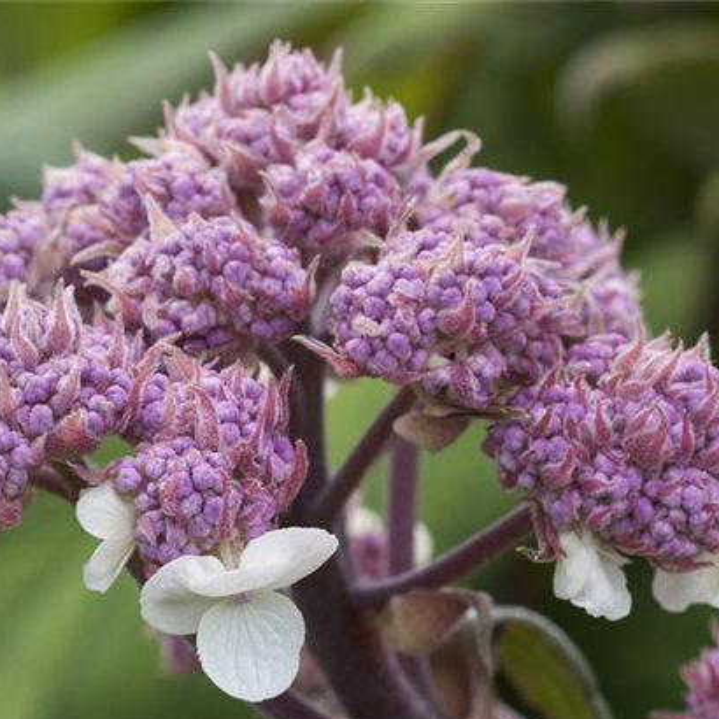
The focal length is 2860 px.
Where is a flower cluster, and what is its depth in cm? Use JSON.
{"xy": [546, 228], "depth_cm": 36.8}
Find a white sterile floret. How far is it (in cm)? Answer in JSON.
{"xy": [241, 609], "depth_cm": 33.2}
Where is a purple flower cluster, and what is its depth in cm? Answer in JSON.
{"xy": [451, 316], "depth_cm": 33.7}
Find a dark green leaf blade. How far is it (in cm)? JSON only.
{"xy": [563, 702], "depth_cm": 39.9}
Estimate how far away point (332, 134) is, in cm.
36.9
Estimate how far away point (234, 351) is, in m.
0.352
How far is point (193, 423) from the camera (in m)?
0.333
